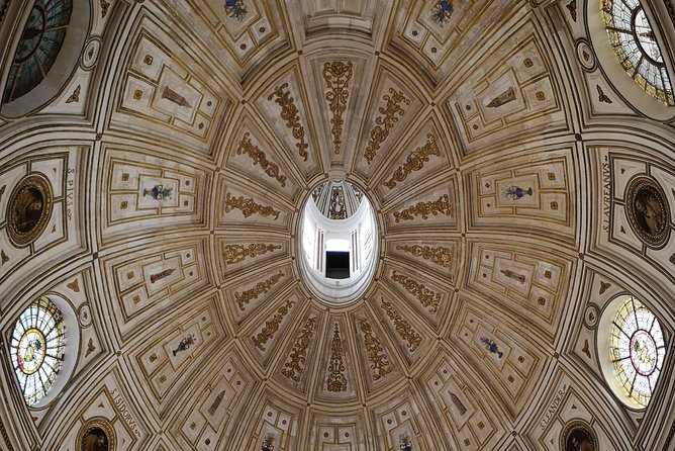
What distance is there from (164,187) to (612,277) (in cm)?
1371

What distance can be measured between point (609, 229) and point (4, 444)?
17.0 meters

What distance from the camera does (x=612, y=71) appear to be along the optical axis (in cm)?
1950

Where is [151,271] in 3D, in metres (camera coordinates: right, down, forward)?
(-6.03, 1.49, 25.17)

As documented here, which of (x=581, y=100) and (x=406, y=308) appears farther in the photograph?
(x=406, y=308)

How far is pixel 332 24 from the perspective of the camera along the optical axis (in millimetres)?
23516

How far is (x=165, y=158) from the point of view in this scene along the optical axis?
2386cm

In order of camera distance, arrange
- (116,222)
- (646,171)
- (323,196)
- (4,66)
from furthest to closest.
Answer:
(323,196)
(116,222)
(646,171)
(4,66)

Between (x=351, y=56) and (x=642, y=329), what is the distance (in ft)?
38.9

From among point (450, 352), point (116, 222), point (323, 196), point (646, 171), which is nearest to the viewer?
point (646, 171)

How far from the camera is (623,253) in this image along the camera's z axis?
21.5 meters

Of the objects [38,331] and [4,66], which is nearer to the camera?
[4,66]

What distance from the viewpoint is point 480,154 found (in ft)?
81.4

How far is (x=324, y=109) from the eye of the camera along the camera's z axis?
26.1 metres

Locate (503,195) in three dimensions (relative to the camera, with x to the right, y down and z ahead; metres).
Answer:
(5.35, -0.96, 25.06)

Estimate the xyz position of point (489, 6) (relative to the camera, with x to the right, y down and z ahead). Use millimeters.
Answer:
(4239, -6099, 21703)

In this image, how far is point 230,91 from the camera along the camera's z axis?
953 inches

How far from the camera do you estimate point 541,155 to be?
2322cm

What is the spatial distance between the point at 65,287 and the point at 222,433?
866 centimetres

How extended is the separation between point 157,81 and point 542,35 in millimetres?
10877

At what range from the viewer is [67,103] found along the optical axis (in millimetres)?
19844

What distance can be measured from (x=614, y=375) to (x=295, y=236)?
38.8 feet
